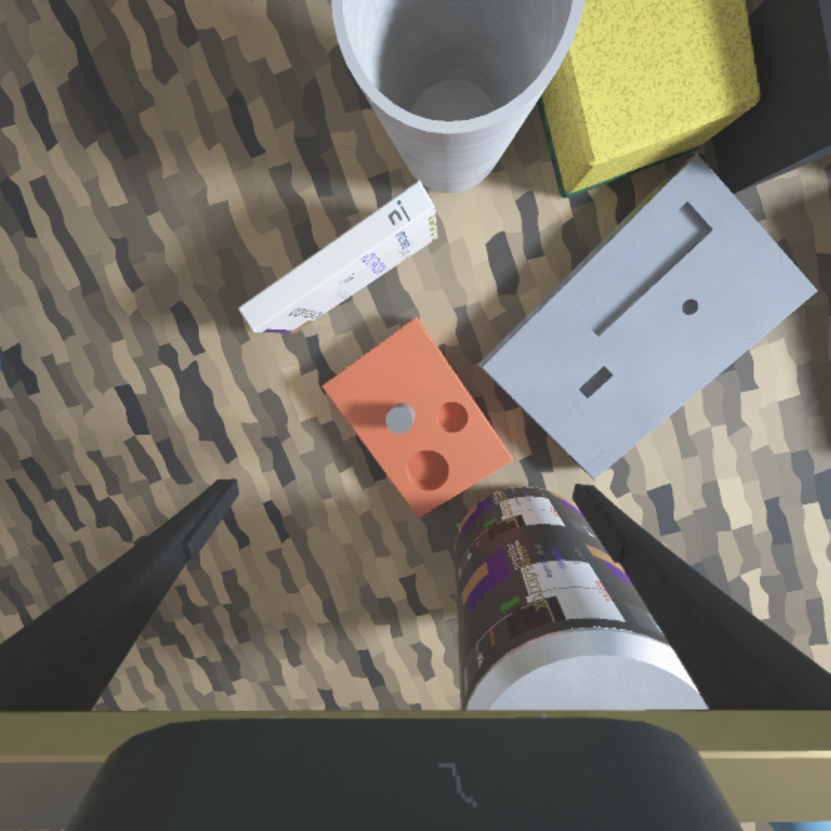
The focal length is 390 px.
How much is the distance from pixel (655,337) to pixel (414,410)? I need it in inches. 4 in.
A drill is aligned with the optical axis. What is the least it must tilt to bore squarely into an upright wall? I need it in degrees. 78°.
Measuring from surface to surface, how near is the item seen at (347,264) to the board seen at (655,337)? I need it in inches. 2 in.
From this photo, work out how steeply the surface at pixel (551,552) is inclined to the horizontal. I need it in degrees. 90°.
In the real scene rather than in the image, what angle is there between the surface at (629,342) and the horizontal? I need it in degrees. 0°.
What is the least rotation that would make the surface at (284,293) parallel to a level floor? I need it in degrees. 0°.
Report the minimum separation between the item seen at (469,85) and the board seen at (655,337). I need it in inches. 2 in.
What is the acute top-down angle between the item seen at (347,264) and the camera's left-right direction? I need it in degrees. 32°.
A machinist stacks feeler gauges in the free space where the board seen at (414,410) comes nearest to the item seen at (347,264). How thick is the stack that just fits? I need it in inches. 1 in.
